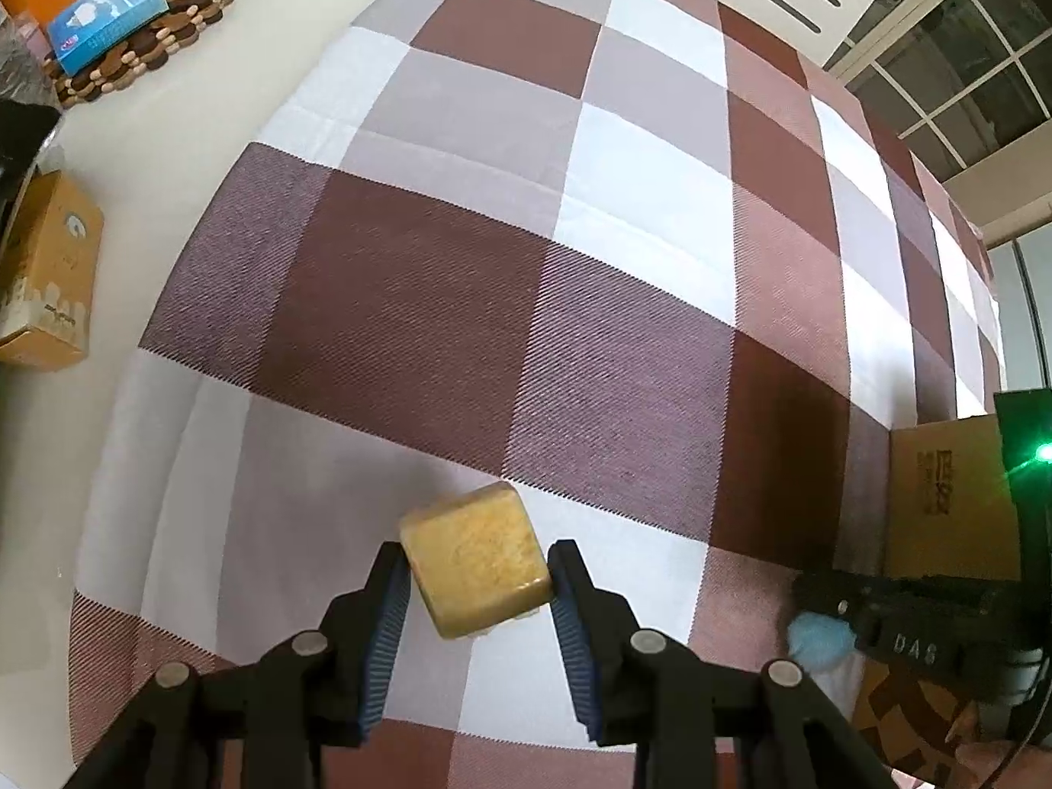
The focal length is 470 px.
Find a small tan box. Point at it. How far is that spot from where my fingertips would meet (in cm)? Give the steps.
Where the fingertips would meet: pixel (481, 557), depth ≈ 13.1 cm
Small tan box: pixel (477, 561), depth ≈ 11.0 cm
Ahead = object depth - fingertip depth = 11.0 - 13.1 = -2.1 cm
Right of the fingertips ≈ -0.1 cm
Down from the fingertips ≈ -0.5 cm
Distance = sqrt(ahead^2 + right^2 + down^2) = sqrt((-2.1)^2 + (-0.1)^2 + (-0.5)^2) = 2.2 cm
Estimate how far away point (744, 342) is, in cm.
21.8
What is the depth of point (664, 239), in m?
0.216
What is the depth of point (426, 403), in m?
0.187
